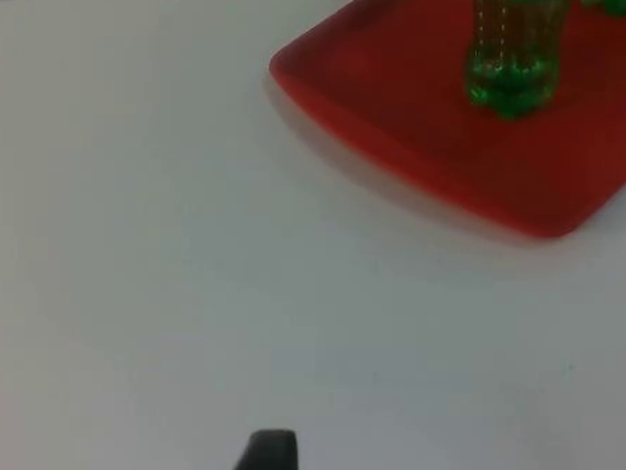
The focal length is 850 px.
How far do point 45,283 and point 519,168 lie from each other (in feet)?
0.994

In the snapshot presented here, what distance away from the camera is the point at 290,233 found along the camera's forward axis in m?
0.528

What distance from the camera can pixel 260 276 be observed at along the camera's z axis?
1.665 feet

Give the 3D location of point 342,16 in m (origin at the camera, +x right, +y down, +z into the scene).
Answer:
(0.022, -0.167, 0.658)

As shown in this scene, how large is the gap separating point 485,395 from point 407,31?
1.043ft

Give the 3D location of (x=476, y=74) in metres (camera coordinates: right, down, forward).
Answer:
(0.109, -0.107, 0.575)

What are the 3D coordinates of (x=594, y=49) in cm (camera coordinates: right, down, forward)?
(20.4, -13.4, 62.4)

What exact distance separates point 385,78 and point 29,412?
331 mm

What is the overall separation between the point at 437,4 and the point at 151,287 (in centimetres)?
33.1

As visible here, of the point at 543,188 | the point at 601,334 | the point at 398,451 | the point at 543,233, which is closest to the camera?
the point at 398,451

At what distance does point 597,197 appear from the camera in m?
0.522

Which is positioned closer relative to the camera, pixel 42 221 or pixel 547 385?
pixel 547 385

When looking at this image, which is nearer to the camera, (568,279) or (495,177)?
(568,279)

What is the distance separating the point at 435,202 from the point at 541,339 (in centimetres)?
11.6

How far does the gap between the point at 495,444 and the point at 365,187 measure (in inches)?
7.57

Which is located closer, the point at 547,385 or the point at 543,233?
the point at 547,385

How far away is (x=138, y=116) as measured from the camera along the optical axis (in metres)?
0.613

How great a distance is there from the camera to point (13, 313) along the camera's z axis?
0.502 m

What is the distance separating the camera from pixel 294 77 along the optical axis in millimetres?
600

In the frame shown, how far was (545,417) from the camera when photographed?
0.434m

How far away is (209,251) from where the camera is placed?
0.523 meters

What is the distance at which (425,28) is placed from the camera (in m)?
0.655

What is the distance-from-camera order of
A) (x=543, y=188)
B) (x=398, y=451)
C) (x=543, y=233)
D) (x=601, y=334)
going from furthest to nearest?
(x=543, y=188)
(x=543, y=233)
(x=601, y=334)
(x=398, y=451)
